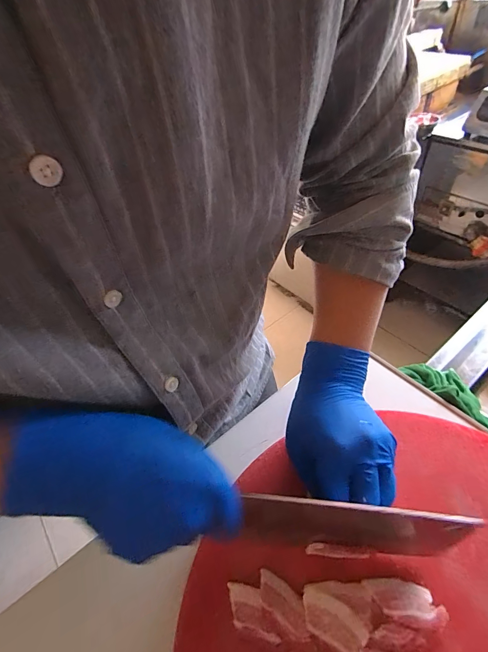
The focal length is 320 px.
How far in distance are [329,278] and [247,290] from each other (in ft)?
0.299

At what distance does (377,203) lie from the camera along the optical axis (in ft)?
0.902

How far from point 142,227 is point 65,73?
0.217 ft

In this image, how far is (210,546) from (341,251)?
30.1cm

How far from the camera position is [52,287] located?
17.3cm

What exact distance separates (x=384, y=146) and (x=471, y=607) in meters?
0.376

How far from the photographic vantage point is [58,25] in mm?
107

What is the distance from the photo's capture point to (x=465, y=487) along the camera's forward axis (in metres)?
0.316

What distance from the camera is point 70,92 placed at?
0.117m

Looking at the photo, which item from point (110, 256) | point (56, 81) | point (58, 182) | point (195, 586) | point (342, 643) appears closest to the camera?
point (56, 81)

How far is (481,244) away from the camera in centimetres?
120.0

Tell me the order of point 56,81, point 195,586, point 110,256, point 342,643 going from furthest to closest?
point 195,586 → point 342,643 → point 110,256 → point 56,81

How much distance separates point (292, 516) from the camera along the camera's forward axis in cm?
30.6

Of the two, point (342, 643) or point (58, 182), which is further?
point (342, 643)

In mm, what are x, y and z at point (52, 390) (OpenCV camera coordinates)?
(-110, 37, 185)

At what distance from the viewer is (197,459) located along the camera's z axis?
0.752ft

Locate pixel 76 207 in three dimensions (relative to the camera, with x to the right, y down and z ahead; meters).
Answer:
(-0.074, -0.052, 0.145)

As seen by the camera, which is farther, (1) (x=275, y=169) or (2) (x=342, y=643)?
(2) (x=342, y=643)

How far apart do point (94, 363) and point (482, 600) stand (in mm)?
358

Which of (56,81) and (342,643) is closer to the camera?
(56,81)

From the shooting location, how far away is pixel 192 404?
0.265 m

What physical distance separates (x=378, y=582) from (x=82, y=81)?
37.8 cm

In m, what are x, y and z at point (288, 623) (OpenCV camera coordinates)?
(0.036, 0.235, 0.249)
